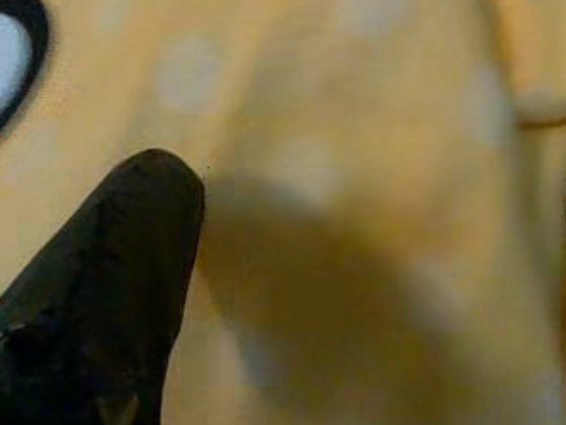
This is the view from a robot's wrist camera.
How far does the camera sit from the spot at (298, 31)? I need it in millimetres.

About 106 mm.

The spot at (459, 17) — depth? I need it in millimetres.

About 101 mm.

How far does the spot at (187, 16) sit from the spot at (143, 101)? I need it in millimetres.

About 16 mm.

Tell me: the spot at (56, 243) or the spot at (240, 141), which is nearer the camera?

The spot at (56, 243).

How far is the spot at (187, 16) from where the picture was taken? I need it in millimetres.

About 117 mm.

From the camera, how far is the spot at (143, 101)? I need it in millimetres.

About 118 mm.

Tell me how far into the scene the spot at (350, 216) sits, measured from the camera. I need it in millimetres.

About 103 mm.

